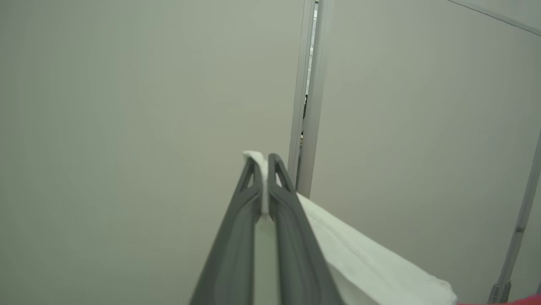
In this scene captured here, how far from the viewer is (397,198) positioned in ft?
2.149

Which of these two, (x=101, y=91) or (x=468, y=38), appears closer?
(x=101, y=91)

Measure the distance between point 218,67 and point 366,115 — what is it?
0.418 meters

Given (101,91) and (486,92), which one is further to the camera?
(486,92)

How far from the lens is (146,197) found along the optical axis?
0.489m

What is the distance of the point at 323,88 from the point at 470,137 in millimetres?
564

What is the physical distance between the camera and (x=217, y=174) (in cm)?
51.9

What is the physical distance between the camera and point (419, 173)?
2.153ft

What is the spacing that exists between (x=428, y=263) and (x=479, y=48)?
758 millimetres

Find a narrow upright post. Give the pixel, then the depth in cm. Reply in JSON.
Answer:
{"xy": [314, 107], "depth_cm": 55.3}

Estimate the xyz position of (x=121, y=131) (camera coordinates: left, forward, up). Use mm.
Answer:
(331, 456, 30)

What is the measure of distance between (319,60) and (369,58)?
149 mm

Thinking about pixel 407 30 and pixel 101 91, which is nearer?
pixel 101 91

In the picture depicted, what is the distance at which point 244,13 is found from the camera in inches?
18.59

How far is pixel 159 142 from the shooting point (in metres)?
0.478

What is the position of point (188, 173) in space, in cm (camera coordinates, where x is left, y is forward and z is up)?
(19.8, 50.3, -6.6)

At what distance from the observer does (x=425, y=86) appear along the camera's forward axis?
612 mm

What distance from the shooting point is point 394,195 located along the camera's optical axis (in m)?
0.651
